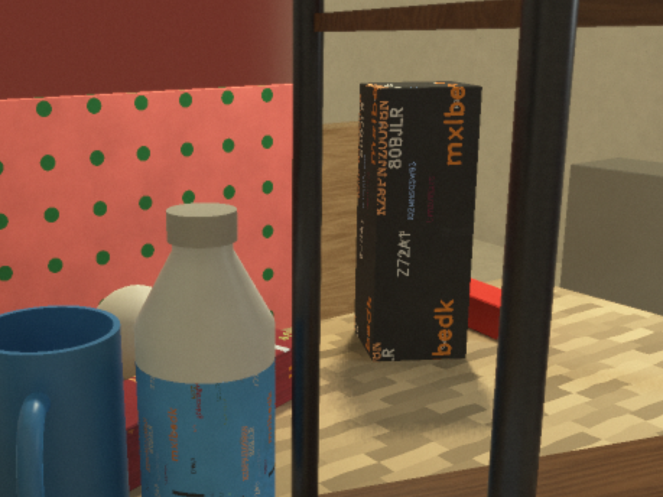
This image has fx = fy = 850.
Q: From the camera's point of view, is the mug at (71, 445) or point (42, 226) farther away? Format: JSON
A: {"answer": "point (42, 226)"}
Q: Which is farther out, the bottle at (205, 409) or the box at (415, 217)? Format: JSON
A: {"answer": "box"}
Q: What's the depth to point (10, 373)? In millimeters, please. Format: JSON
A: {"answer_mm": 330}
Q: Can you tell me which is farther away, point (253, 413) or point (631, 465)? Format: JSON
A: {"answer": "point (631, 465)"}
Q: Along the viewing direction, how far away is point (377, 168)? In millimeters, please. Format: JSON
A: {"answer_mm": 596}
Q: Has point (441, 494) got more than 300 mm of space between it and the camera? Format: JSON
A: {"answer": true}
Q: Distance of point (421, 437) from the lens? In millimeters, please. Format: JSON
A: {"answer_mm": 515}
